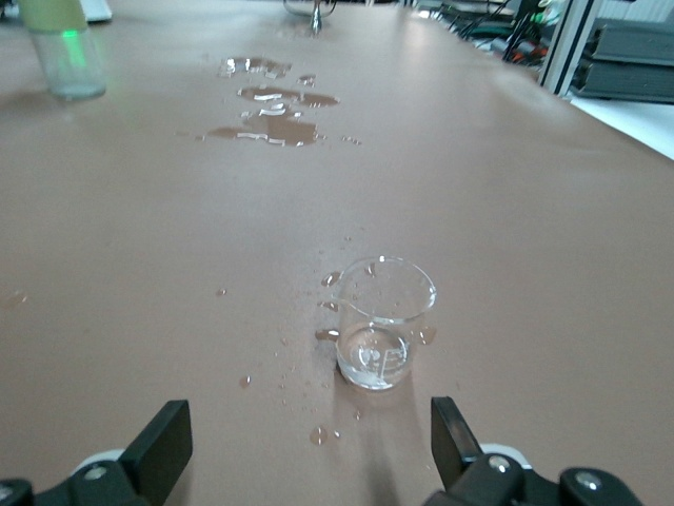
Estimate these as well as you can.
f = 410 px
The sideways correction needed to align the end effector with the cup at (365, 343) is 1 inch to the right.
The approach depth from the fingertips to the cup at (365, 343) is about 3 inches.
